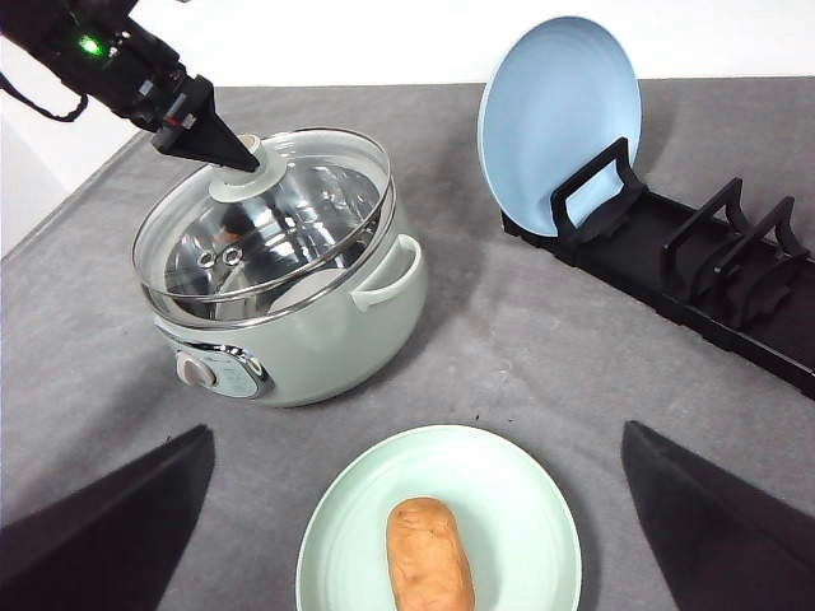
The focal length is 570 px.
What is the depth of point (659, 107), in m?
0.703
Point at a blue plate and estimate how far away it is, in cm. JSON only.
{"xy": [562, 94], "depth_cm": 55.9}
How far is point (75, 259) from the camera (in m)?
0.797
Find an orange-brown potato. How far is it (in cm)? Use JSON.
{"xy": [428, 565], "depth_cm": 36.9}
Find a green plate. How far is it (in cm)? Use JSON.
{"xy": [516, 525], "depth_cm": 42.0}
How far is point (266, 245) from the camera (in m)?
0.586
